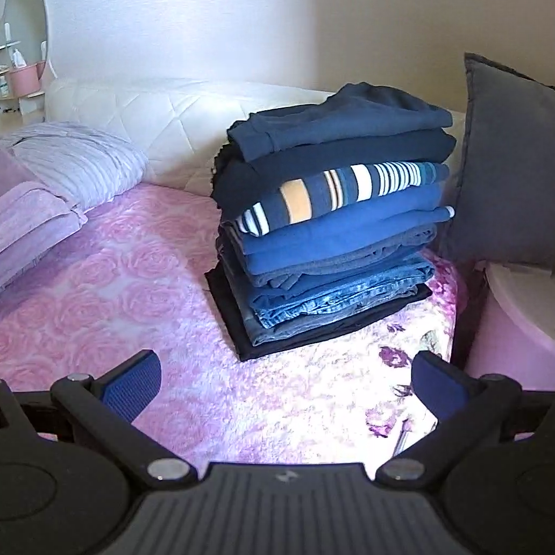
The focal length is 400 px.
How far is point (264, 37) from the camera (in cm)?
98.4
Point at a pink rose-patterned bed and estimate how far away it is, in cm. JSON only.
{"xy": [80, 301], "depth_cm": 76.5}
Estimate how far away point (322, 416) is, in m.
0.573
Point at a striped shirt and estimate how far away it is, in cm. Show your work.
Position in the image: (338, 193)
Opposite edges: (334, 169), (345, 205)
Size in the image = sqrt((345 - 334)^2 + (205 - 169)^2) = 38 px
True size: about 5.0 cm
Depth = focal length * true size / size in the image = 400 * 5.0 / 38 = 52.6 cm
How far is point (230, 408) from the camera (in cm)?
60.3
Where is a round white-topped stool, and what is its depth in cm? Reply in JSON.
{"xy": [537, 290], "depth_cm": 76.2}
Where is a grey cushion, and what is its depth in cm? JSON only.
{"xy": [532, 177], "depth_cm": 70.9}
